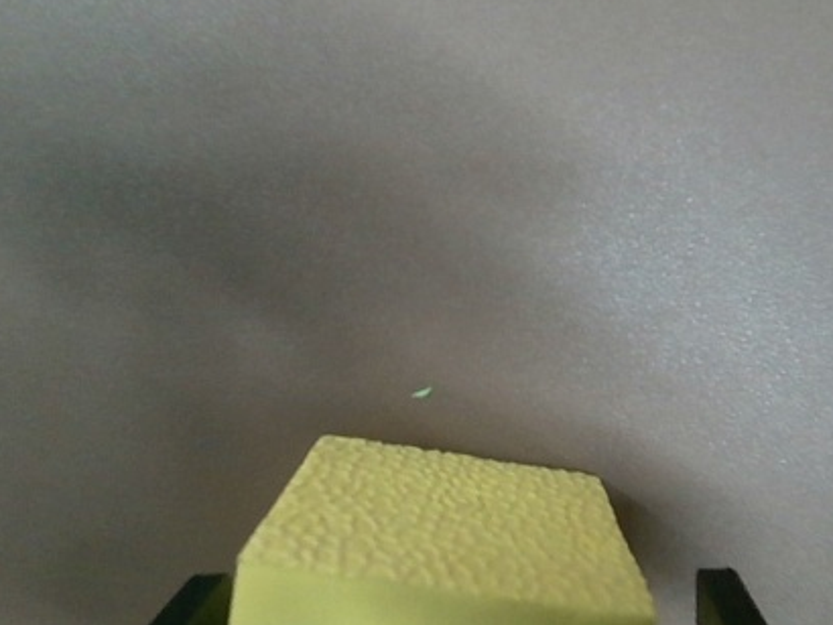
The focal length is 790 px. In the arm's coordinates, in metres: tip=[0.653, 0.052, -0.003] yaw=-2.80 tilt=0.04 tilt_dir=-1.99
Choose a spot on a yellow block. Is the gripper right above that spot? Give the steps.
Yellow block: pixel (443, 611)
Going straight down, the gripper lands at: (466, 581)
Gap right in the image ≈ -0.001 m
Gap up in the image ≈ 0.022 m (measured in the arm's xy plane; from this camera angle, the point appears below the landing spot)
Image right, in the arm's axes = (cos(yaw), sin(yaw)) = (cos(-2.80), sin(-2.80)) = (-0.942, -0.335)
Image up, in the arm's axes = (-sin(yaw), cos(yaw)) = (0.335, -0.942)
Move = gap right × image right + gap up × image up = -0.001 × (-0.942, -0.335) + 0.022 × (0.335, -0.942) = (0.008, -0.020) m
Target = tip + move = (0.653, 0.052) + (0.008, -0.020) = (0.661, 0.032) m
Distance to move = √(0.008² + (-0.020)²) = 0.022 m
Lined up (within 0.02 m)? 0.022 ≥ 0.02, so no
